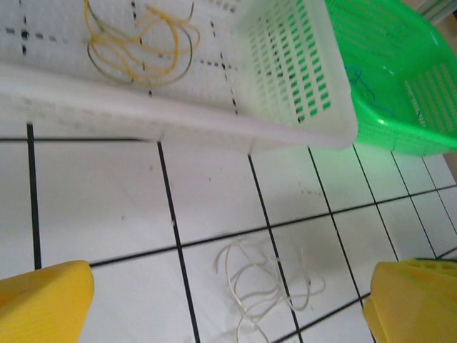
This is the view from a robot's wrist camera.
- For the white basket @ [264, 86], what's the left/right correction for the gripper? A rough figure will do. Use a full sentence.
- The off-center distance of the white basket @ [264, 86] from the gripper centerline is 4 centimetres to the right.
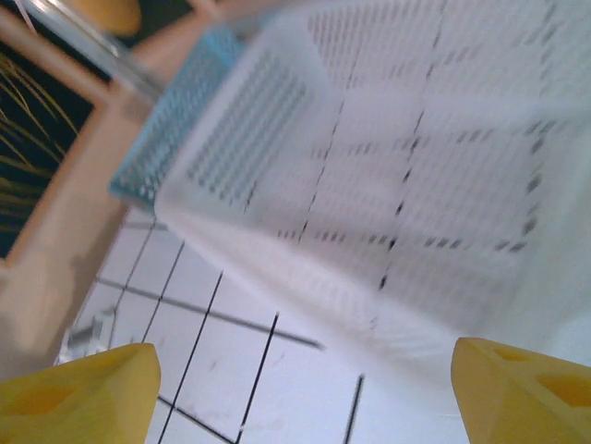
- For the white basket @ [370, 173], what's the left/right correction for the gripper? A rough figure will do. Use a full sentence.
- The off-center distance of the white basket @ [370, 173] from the gripper centerline is 7 centimetres to the right.
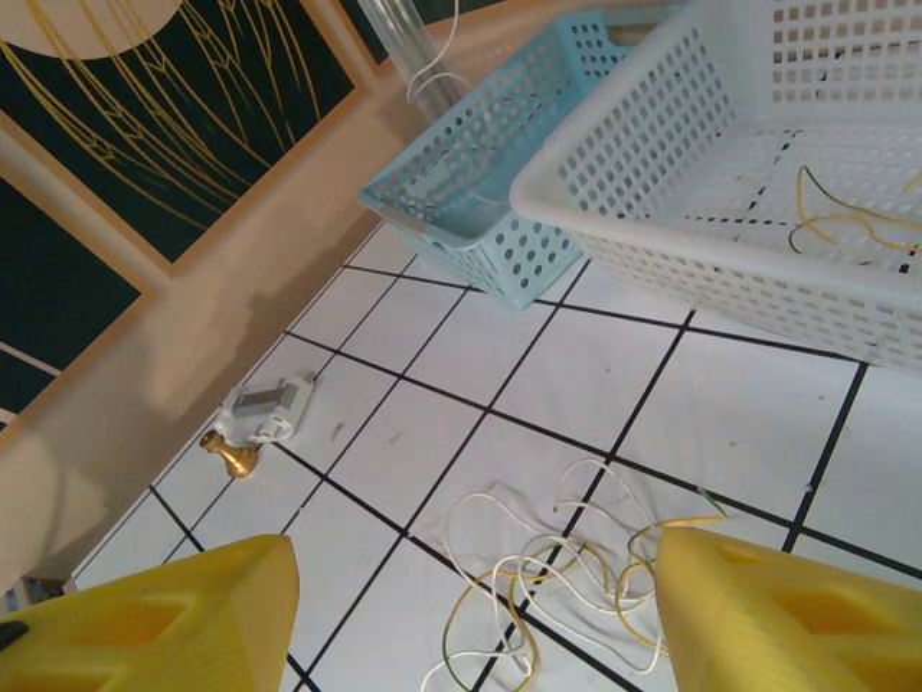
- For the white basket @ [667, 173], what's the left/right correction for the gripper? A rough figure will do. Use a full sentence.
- The off-center distance of the white basket @ [667, 173] from the gripper centerline is 15 centimetres to the right.
